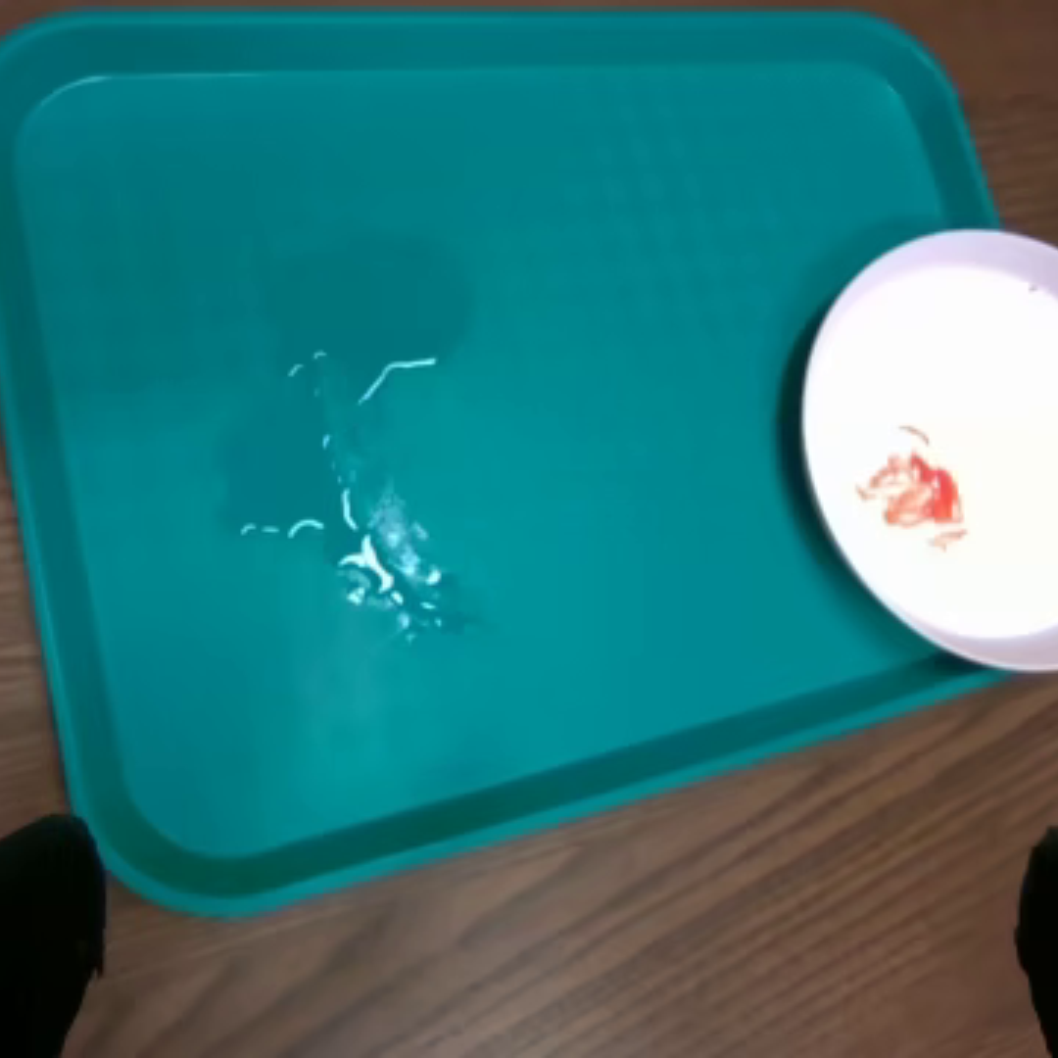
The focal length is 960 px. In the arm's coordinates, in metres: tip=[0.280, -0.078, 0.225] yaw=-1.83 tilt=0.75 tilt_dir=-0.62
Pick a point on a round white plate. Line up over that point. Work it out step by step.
Round white plate: pixel (991, 371)
Where the gripper would land: (333, 788)
Error right in the image ≈ 0.271 m
Error up in the image ≈ 0.179 m
Image right, in the arm's axes = (cos(yaw), sin(yaw)) = (cos(-1.83), sin(-1.83)) = (-0.256, -0.967)
Image up, in the arm's axes = (-sin(yaw), cos(yaw)) = (0.967, -0.256)
Move = error right × image right + error up × image up = 0.271 × (-0.256, -0.967) + 0.179 × (0.967, -0.256) = (0.104, -0.308) m
Goal = tip + move = (0.280, -0.078) + (0.104, -0.308) = (0.384, -0.386) m
Distance to move = √(0.104² + (-0.308)²) = 0.325 m
Lined up to begin with (within 0.02 m)? 0.325 ≥ 0.02, so no
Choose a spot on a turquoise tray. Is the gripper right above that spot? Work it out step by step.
Turquoise tray: pixel (418, 263)
Where the gripper would land: (333, 788)
Error right in the image ≈ 0.019 m
Error up in the image ≈ 0.190 m
Image right, in the arm's axes = (cos(yaw), sin(yaw)) = (cos(-1.83), sin(-1.83)) = (-0.256, -0.967)
Image up, in the arm's axes = (-sin(yaw), cos(yaw)) = (0.967, -0.256)
Move = error right × image right + error up × image up = 0.019 × (-0.256, -0.967) + 0.190 × (0.967, -0.256) = (0.179, -0.067) m
Goal = tip + move = (0.280, -0.078) + (0.179, -0.067) = (0.459, -0.145) m
Distance to move = √(0.179² + (-0.067)²) = 0.191 m
Lined up (within 0.02 m)? 0.191 ≥ 0.02, so no
